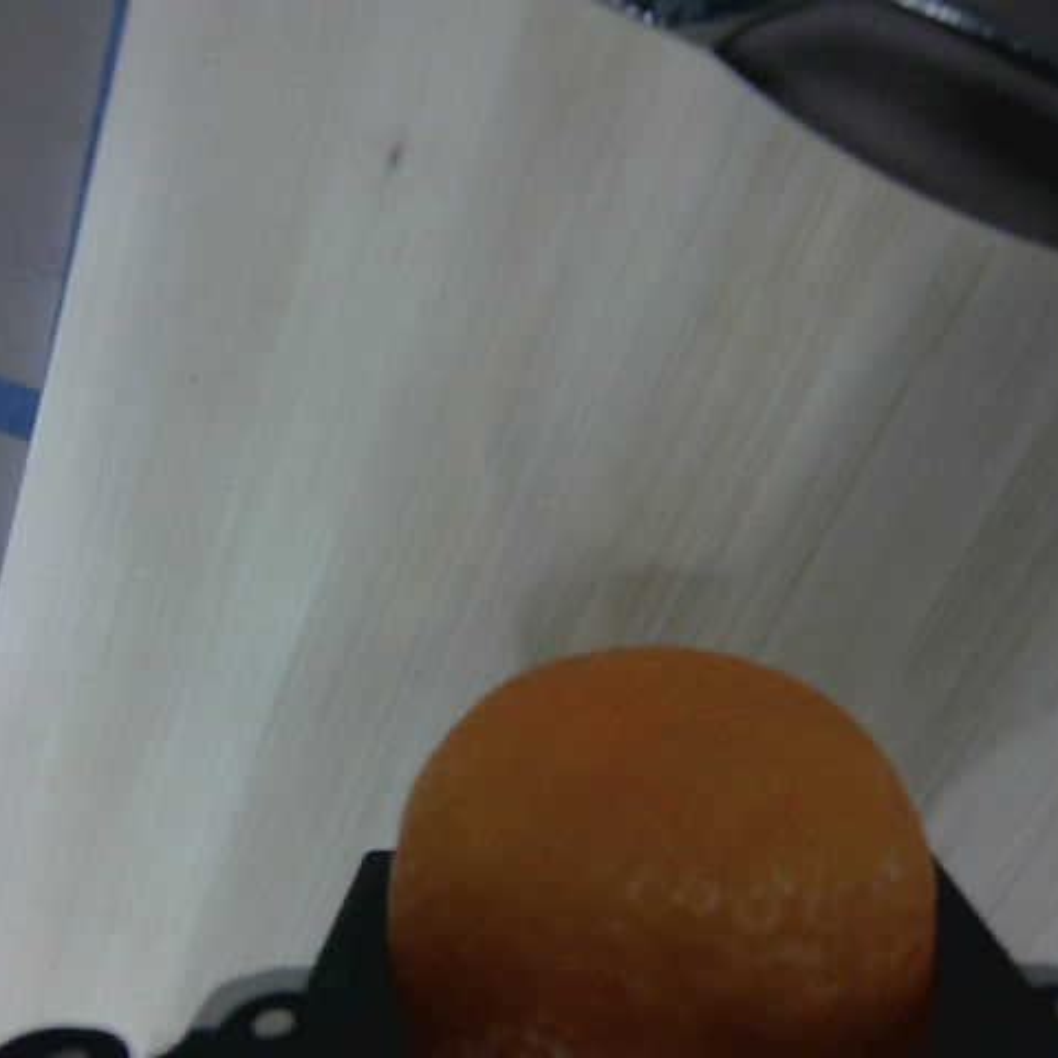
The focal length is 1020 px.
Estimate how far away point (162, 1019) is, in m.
0.215
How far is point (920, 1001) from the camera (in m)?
0.117
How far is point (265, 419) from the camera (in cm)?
17.0
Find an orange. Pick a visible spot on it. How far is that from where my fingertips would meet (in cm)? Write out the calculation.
Where the fingertips would meet: at (640, 899), depth ~ 16.0 cm
Orange: at (666, 847), depth ~ 11.3 cm
Forward = object depth - fingertip depth = 11.3 - 16.0 = -4.7 cm
Right of the fingertips ~ -0.1 cm
Down from the fingertips ~ -2.3 cm
Straight-line distance = sqrt(forward**2 + right**2 + down**2) = sqrt((-4.7)**2 + (-0.1)**2 + (-2.3)**2) = 5.2 cm
